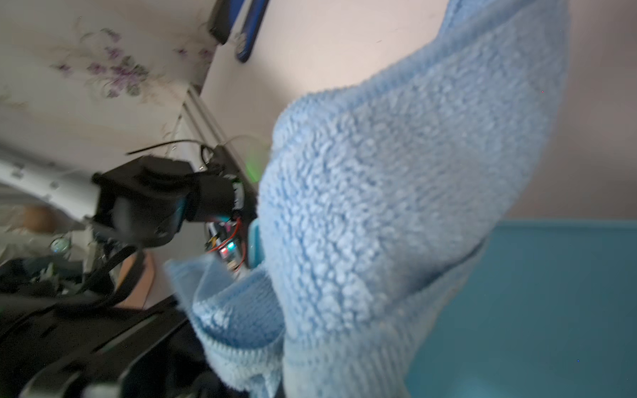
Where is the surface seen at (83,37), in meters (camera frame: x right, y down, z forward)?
(-0.383, -0.245, 0.390)

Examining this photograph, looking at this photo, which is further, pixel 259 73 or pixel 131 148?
pixel 131 148

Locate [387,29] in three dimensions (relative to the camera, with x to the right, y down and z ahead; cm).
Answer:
(6.2, -14.3, 21.6)

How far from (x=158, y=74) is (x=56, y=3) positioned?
0.144 meters

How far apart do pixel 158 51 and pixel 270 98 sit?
0.302 meters

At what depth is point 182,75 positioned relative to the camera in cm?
49.3

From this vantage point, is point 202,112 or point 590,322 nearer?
point 590,322

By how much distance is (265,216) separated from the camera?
0.062 meters

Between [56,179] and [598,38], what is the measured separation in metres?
0.403

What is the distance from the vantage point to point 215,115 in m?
0.421

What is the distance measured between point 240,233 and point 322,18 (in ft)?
0.846

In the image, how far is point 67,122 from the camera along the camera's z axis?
43.7 cm

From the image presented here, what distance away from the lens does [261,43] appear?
345 mm

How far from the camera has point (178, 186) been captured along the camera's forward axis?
264 millimetres

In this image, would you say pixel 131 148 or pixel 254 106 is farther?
pixel 131 148

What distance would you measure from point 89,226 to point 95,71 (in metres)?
0.339

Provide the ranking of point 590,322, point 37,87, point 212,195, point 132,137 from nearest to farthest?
point 590,322 → point 212,195 → point 37,87 → point 132,137

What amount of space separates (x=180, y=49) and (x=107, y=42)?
110mm

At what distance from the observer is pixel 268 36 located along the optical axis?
335 mm

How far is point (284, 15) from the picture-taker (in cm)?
31.5

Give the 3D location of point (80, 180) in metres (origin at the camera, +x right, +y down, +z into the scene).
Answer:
(-0.214, -0.015, 0.215)

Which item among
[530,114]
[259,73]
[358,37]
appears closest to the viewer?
[530,114]

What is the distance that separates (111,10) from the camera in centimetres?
39.0
